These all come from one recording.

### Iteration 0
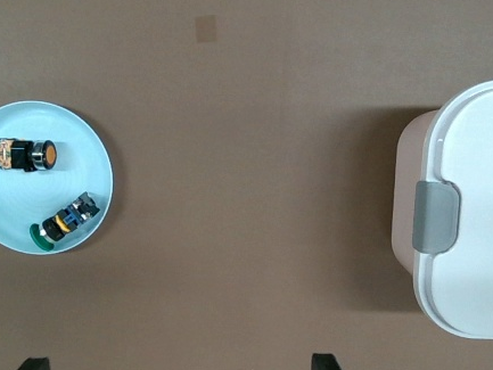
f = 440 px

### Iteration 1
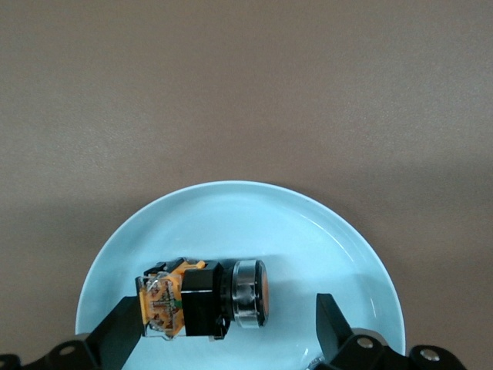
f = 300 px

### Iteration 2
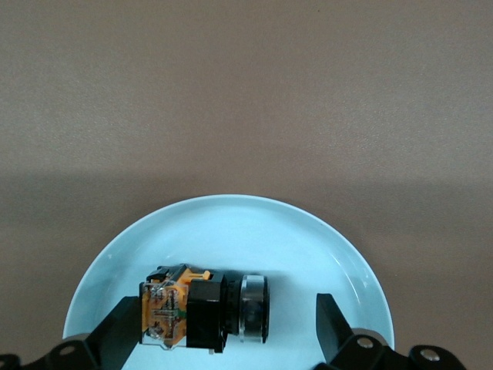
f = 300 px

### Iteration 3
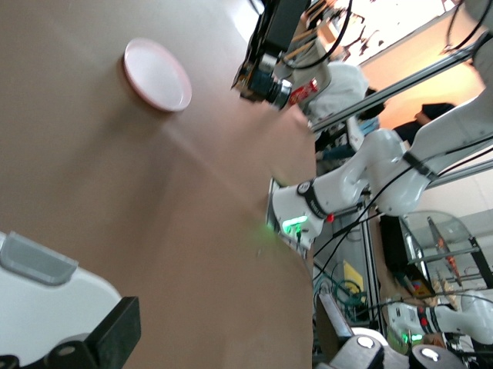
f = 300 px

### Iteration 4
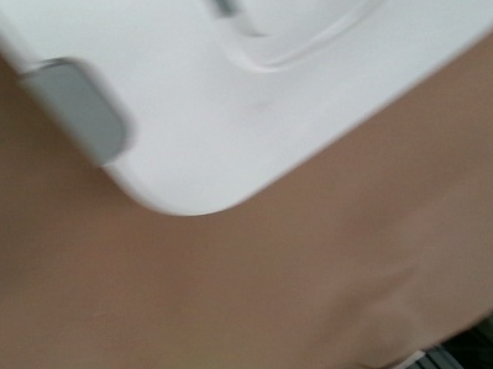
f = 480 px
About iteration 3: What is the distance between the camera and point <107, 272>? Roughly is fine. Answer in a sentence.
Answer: Its depth is about 48 centimetres.
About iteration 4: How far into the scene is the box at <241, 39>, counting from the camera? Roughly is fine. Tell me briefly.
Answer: 29 centimetres.
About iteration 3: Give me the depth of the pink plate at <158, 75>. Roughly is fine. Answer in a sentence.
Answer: The depth is 75 centimetres.
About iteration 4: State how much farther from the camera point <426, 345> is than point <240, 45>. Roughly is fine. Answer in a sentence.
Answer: That's about 52 centimetres.
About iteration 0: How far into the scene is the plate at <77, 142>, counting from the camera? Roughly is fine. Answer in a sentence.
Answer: The plate at <77, 142> sits about 52 centimetres away.
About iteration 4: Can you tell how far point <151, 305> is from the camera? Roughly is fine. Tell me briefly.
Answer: Estimated at 55 centimetres.
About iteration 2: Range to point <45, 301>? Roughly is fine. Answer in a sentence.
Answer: It's about 18 centimetres away.
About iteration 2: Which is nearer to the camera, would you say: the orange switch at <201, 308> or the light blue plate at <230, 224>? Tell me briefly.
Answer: the orange switch
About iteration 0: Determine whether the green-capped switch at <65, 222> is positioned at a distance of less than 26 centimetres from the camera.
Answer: no
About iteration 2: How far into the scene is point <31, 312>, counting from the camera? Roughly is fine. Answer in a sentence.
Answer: I'd say 18 centimetres.
